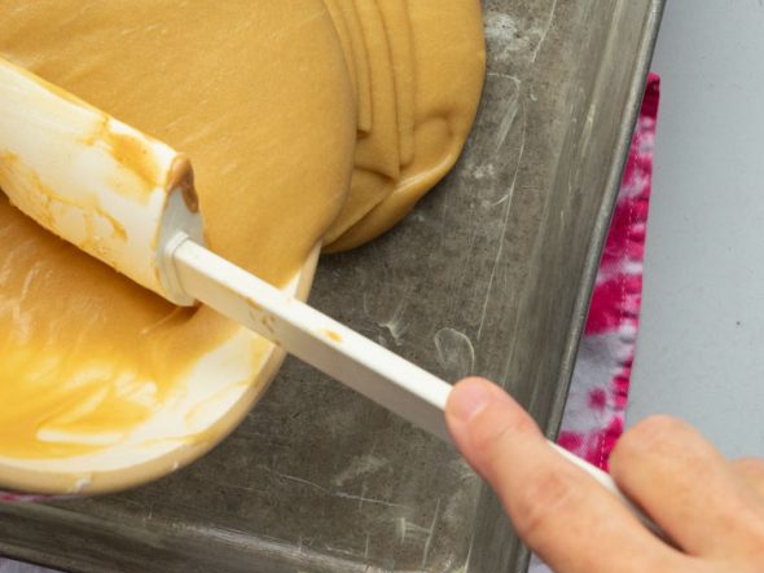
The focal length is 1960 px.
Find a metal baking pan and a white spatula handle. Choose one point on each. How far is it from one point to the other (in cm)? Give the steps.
Metal baking pan: pixel (517, 185), depth ≈ 71.2 cm
White spatula handle: pixel (329, 344), depth ≈ 53.3 cm
Offset across the image ≈ 9.4 cm
Depth offset = 71.2 - 53.3 = 17.9 cm
Total distance = sqrt(offset across the image^2 + depth offset^2) = sqrt(9.4^2 + 17.9^2) = 20.2 cm
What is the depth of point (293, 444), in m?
0.706
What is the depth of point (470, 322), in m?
0.707
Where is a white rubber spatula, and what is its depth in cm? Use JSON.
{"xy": [166, 233], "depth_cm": 55.5}
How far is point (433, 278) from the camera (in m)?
0.711
